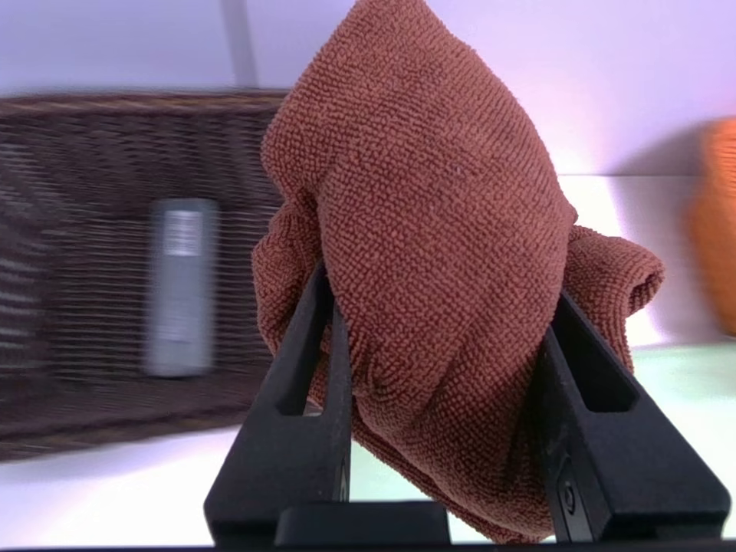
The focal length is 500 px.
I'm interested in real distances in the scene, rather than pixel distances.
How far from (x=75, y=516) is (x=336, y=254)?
1.065 ft

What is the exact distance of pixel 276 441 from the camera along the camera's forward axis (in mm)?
72

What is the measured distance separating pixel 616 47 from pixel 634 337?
0.720ft

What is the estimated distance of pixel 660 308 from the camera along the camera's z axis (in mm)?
400

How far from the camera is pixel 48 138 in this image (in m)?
0.315

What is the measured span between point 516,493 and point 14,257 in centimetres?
35.7

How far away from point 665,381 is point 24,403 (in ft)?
1.451

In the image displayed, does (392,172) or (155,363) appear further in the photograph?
(155,363)

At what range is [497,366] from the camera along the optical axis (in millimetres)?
92

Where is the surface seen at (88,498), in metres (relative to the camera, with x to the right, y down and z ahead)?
(-0.179, 0.143, 0.323)

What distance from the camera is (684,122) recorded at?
39.1 centimetres

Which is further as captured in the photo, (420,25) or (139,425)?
(139,425)

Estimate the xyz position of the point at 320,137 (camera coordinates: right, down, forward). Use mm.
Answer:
(-9, -28, 101)

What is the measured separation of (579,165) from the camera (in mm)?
440

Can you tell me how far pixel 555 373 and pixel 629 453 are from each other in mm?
19

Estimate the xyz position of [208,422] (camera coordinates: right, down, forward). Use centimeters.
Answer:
(-8.1, 7.4, 25.4)

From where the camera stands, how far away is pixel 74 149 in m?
0.325

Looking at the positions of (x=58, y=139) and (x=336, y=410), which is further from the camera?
(x=58, y=139)

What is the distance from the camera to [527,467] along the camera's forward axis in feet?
0.323

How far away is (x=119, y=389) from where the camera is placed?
0.321 meters

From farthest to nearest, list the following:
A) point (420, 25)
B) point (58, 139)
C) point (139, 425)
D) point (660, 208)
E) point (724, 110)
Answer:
point (660, 208) → point (724, 110) → point (58, 139) → point (139, 425) → point (420, 25)

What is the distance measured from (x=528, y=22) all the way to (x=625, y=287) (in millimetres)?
244

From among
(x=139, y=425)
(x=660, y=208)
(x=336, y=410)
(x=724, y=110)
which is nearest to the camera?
(x=336, y=410)
